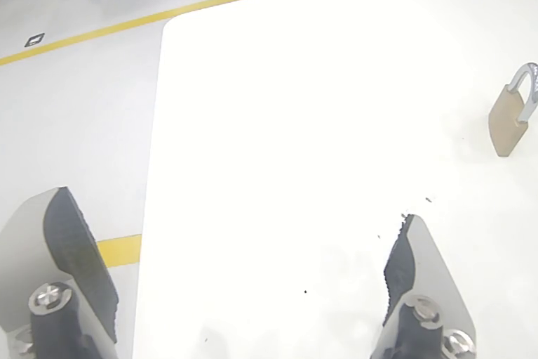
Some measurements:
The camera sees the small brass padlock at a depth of 9 in.
